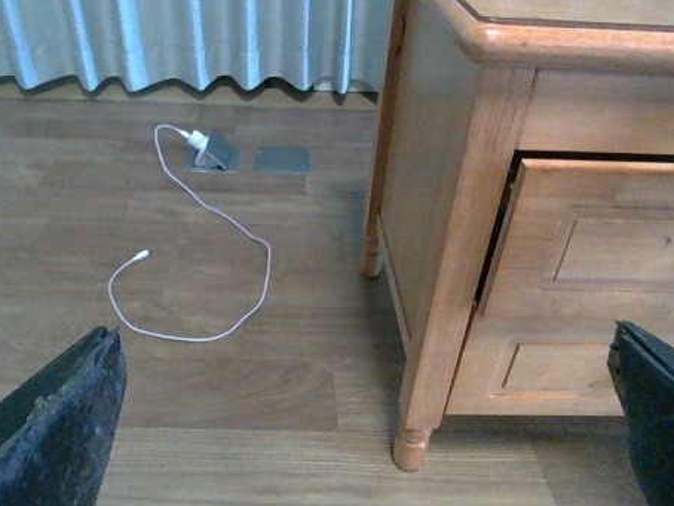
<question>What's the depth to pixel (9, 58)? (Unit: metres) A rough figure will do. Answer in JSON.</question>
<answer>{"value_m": 1.46}</answer>
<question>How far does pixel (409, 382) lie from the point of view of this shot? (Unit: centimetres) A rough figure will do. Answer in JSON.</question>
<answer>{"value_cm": 62}</answer>
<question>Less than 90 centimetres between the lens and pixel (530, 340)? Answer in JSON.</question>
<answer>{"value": true}</answer>
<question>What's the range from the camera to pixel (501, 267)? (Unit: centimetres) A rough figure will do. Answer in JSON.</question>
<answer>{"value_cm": 50}</answer>
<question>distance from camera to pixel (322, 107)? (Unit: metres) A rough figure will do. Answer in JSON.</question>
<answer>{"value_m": 1.59}</answer>
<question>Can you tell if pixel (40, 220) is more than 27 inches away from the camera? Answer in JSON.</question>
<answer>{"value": true}</answer>
